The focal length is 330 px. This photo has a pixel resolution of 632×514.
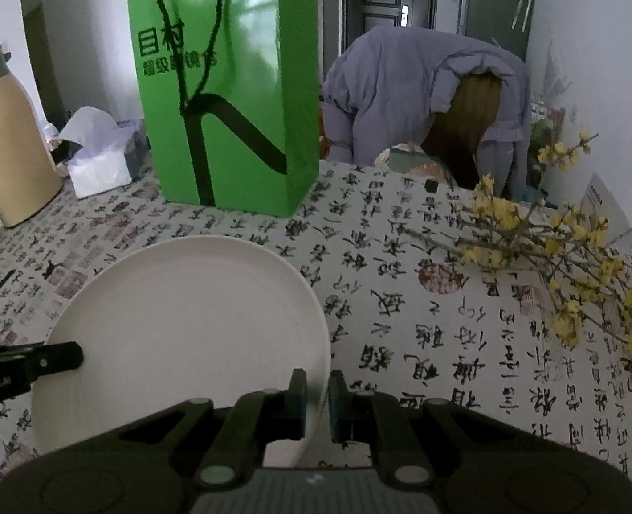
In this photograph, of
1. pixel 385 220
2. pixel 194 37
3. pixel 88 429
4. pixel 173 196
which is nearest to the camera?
pixel 88 429

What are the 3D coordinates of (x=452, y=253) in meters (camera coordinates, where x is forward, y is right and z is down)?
(0.315, 0.137, -0.006)

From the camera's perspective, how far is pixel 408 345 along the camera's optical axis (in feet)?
0.779

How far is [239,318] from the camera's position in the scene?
0.654 ft

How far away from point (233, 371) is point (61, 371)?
0.379 ft

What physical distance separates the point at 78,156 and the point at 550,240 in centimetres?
62.0

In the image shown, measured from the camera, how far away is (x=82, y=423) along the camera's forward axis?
148mm

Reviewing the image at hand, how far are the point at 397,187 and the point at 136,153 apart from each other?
15.80 inches

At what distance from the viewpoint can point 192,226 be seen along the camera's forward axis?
1.153 ft

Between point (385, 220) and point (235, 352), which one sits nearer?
point (235, 352)

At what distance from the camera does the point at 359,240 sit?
0.328m

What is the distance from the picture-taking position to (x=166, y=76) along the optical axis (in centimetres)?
28.1

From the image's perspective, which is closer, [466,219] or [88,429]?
[88,429]

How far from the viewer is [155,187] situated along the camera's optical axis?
0.423m

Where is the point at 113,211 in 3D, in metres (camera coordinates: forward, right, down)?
(0.389, -0.274, -0.071)

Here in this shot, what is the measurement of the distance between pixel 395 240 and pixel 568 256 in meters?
0.228

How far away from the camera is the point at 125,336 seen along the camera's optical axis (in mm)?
196

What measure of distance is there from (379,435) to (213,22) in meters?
0.321

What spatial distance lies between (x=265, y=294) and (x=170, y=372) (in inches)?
3.14

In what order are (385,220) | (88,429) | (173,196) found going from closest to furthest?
(88,429) < (385,220) < (173,196)

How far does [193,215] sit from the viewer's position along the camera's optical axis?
366 mm

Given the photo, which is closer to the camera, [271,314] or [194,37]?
[271,314]

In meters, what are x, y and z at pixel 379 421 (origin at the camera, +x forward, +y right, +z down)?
(0.073, 0.016, 0.040)
